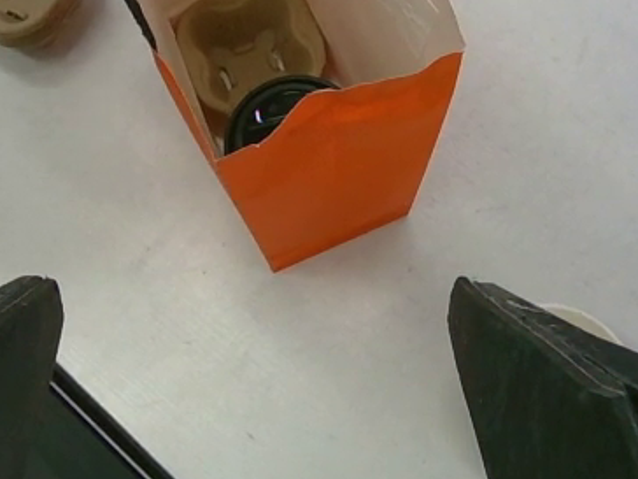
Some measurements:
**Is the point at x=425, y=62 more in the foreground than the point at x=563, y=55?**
yes

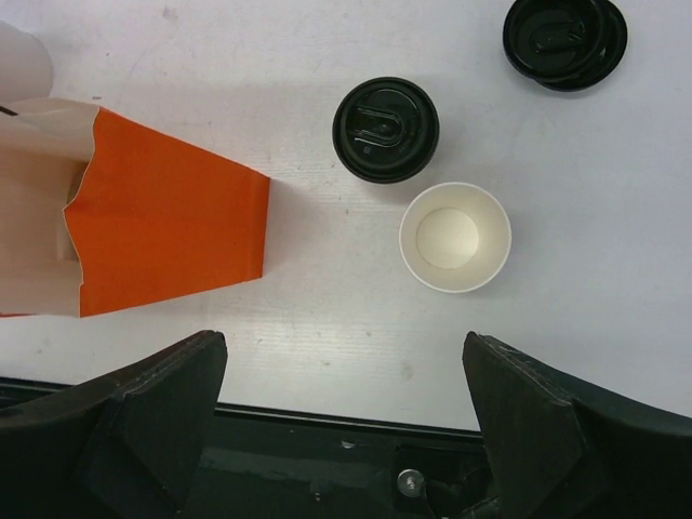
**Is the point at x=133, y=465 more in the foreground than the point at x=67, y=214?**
yes

